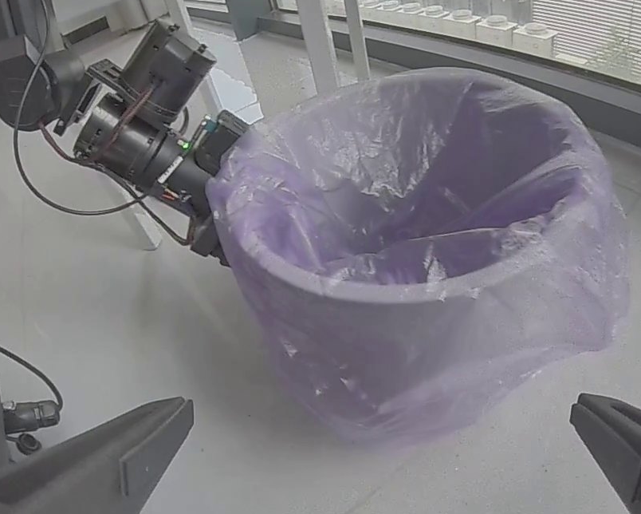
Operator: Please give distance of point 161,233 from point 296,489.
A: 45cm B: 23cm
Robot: A
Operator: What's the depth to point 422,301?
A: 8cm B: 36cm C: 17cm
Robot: C
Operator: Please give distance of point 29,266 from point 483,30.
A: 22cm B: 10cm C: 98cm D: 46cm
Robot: C
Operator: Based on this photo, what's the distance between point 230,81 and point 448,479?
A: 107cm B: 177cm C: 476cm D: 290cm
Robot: A
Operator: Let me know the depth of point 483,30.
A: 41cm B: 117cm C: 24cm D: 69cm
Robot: D
